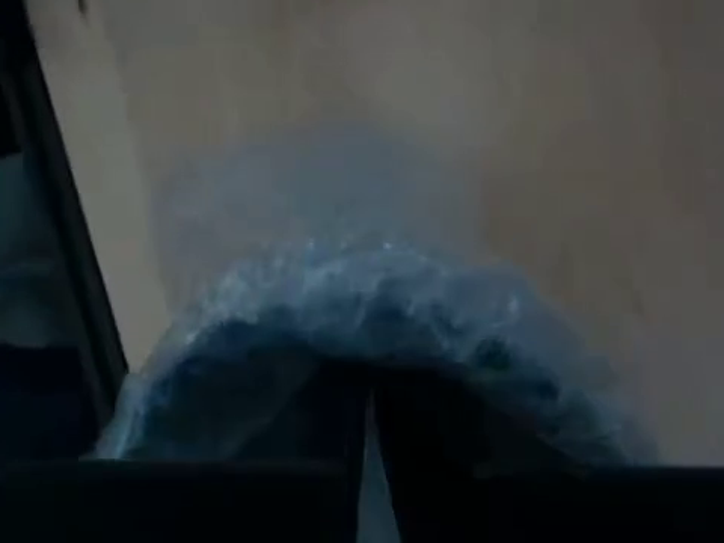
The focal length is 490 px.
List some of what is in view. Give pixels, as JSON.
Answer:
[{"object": "hump", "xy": [364, 308]}]

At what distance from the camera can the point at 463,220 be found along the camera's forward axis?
0.499 feet

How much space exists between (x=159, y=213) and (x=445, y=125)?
0.325 ft

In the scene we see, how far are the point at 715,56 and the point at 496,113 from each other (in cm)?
5.7

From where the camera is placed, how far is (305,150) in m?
0.155

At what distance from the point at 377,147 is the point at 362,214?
21mm

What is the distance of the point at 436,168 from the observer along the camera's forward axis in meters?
0.151

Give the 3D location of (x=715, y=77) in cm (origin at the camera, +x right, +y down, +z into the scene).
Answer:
(9.6, -5.3, 14.0)

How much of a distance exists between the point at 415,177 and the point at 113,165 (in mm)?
104

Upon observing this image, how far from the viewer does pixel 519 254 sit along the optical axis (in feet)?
0.497

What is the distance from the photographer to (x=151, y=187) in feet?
0.537

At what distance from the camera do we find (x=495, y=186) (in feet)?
0.492

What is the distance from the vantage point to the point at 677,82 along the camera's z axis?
0.141m

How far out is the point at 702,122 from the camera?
0.142 meters

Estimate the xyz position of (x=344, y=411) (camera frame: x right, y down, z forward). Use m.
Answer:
(-0.003, 0.020, 0.069)
